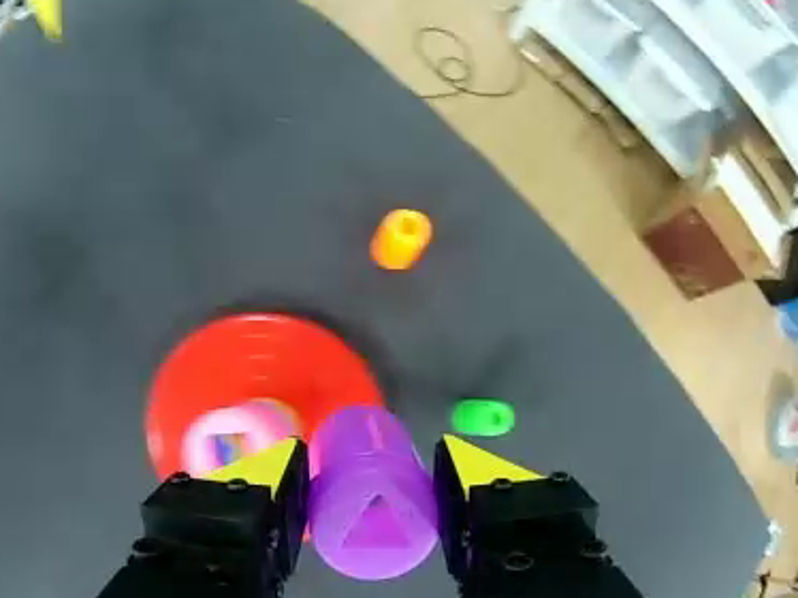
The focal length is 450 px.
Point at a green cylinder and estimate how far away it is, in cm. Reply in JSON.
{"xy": [481, 417], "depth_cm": 29.8}
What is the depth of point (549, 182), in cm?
132.3
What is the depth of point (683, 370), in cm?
124.2
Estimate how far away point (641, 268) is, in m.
1.305
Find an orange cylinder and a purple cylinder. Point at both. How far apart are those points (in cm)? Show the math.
Orange cylinder: pixel (400, 242), depth ≈ 31.9 cm
Purple cylinder: pixel (372, 507), depth ≈ 10.5 cm
Gap in the image plane ≈ 8.6 cm
Depth gap = 31.9 - 10.5 = 21.4 cm
Total distance = sqrt(gap in the image plane^2 + depth gap^2) = sqrt(8.6^2 + 21.4^2) = 23.1 cm
